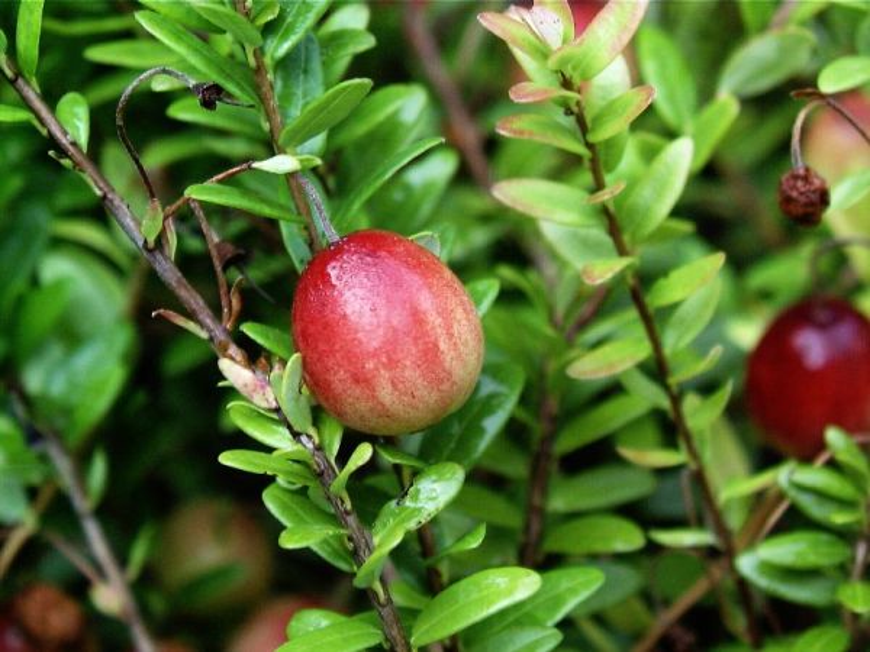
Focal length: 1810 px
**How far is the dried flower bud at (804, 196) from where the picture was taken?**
Roughly 16.5cm.

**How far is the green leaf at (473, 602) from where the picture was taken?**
Roughly 15.0cm.

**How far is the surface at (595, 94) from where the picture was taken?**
Roughly 16.3cm.

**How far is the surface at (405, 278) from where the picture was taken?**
Roughly 14.7cm.

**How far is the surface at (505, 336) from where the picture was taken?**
Roughly 18.5cm.

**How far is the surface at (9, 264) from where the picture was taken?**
Roughly 19.6cm.

